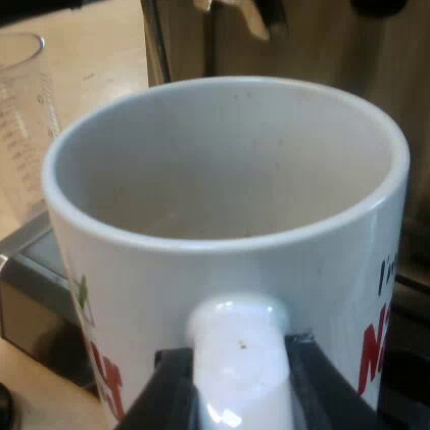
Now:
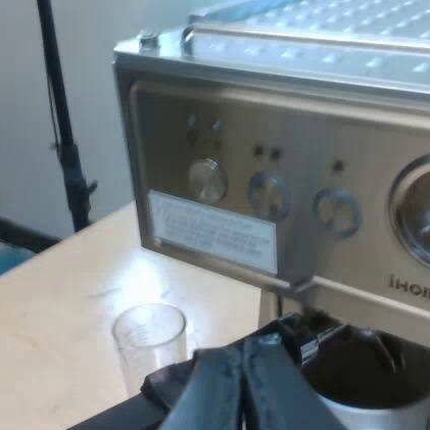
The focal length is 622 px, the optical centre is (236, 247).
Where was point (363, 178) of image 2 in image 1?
out of view
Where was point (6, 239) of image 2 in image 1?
hidden
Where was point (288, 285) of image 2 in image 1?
out of view
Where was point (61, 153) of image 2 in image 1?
out of view
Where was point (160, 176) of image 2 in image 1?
out of view
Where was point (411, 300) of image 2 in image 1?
out of view
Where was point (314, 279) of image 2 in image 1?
out of view
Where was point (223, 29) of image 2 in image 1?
out of view
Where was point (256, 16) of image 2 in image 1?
out of view
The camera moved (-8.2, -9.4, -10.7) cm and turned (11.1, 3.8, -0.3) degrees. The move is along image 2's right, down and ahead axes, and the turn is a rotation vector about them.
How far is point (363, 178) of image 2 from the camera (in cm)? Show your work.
Same point in image 1: out of view, so can't triangulate
Depth by eye: about 22.5 cm
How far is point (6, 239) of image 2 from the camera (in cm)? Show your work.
Same point in image 1: hidden, so can't triangulate
Depth by eye: about 227.6 cm
